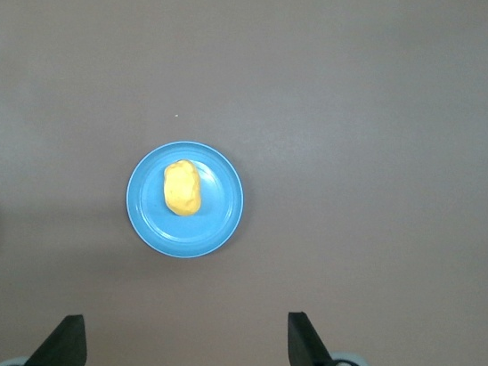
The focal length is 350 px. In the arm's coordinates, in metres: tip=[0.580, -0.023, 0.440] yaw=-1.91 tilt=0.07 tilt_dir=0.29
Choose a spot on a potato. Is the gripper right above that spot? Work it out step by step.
Potato: pixel (182, 188)
Going straight down, the gripper lands at: (211, 213)
Gap right in the image: about -0.046 m
Gap up in the image: about 0.046 m
Image right, in the arm's axes = (cos(yaw), sin(yaw)) = (cos(-1.91), sin(-1.91)) = (-0.333, -0.943)
Image up, in the arm's axes = (-sin(yaw), cos(yaw)) = (0.943, -0.333)
Move = gap right * image right + gap up * image up = -0.046 * (-0.333, -0.943) + 0.046 * (0.943, -0.333) = (0.059, 0.028) m
Goal = tip + move = (0.580, -0.023) + (0.059, 0.028) = (0.639, 0.005) m
Length of the move = sqrt(0.059^2 + 0.028^2) = 0.065 m
Lined up (within 0.02 m)? 0.065 >= 0.02, so no
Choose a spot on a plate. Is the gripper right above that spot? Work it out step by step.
Plate: pixel (221, 215)
Going straight down, the gripper lands at: (211, 213)
Gap right in the image: about 0.017 m
Gap up in the image: about -0.003 m
Image right, in the arm's axes = (cos(yaw), sin(yaw)) = (cos(-1.91), sin(-1.91)) = (-0.333, -0.943)
Image up, in the arm's axes = (-sin(yaw), cos(yaw)) = (0.943, -0.333)
Move = gap right * image right + gap up * image up = 0.017 * (-0.333, -0.943) + (-0.003) * (0.943, -0.333) = (-0.008, -0.015) m
Goal = tip + move = (0.580, -0.023) + (-0.008, -0.015) = (0.572, -0.038) m
Length of the move = sqrt((-0.008)^2 + (-0.015)^2) = 0.017 m
Lined up (within 0.02 m)? 0.017 < 0.02, so yes
